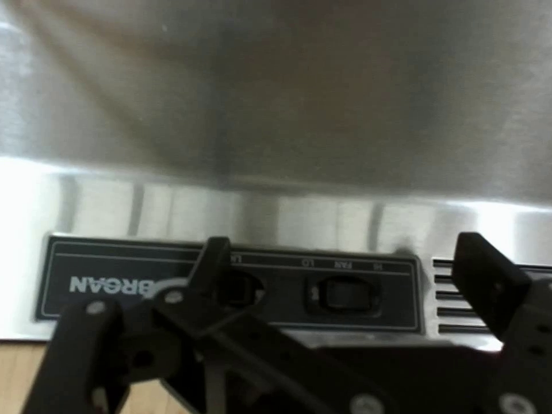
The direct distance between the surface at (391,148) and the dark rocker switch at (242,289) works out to eight centimetres.
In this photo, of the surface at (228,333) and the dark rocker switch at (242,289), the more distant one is the dark rocker switch at (242,289).
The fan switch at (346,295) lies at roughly sixteen centimetres from the camera.
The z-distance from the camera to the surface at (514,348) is nine centimetres.
